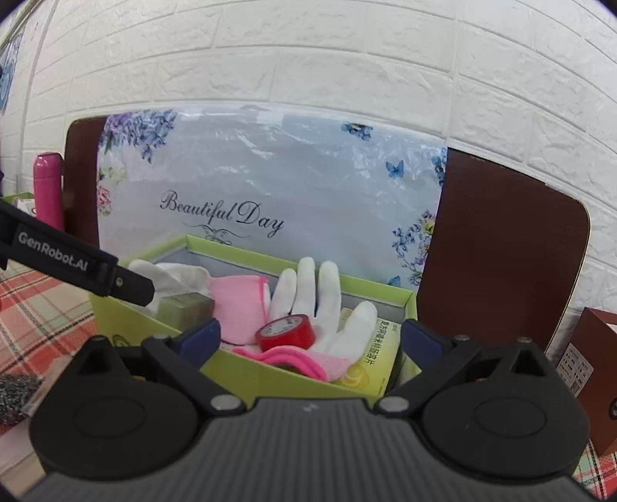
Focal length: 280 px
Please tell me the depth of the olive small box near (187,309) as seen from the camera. 20.7 centimeters.
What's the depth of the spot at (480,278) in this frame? 26.5 centimeters.
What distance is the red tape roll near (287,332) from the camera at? 21.1 centimeters.
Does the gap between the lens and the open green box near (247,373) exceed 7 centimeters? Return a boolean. True
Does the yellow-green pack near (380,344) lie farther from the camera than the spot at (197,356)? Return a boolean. True
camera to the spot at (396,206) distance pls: 27.0 centimeters.
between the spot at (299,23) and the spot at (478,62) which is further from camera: The spot at (299,23).
